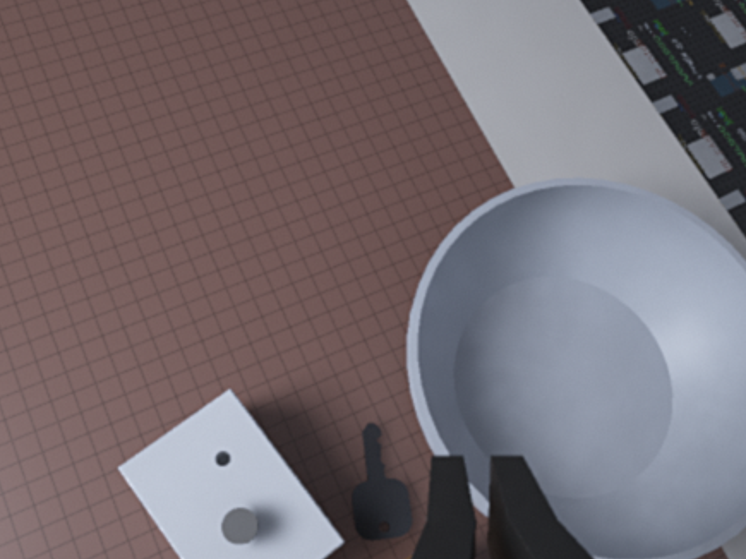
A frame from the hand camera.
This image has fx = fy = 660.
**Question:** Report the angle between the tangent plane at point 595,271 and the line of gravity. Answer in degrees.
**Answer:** 48°

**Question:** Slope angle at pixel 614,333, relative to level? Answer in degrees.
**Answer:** 0°

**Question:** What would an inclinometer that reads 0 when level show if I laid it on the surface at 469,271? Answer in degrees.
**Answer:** 52°

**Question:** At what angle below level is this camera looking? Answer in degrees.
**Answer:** 67°

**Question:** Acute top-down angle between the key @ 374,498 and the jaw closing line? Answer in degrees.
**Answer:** 83°

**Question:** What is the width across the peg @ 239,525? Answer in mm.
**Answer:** 11 mm

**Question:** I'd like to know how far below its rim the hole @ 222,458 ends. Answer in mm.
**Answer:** 7 mm

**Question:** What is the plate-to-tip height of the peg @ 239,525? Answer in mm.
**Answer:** 8 mm

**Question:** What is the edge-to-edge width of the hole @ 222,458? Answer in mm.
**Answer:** 5 mm

